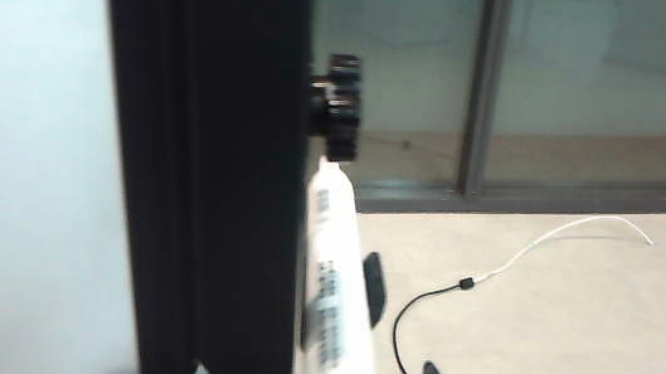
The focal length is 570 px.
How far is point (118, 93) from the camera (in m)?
0.11
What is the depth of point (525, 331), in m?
1.42
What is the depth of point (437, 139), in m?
1.78
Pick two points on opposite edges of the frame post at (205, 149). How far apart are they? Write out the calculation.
Actual span ≈ 3.8 cm
Endpoints: (122, 149), (306, 149)
Apparent span = 306 − 122 = 184 px
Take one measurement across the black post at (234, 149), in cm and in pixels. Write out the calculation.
Actual span ≈ 3.8 cm
Endpoints: (122, 149), (306, 149)
Apparent span = 306 − 122 = 184 px
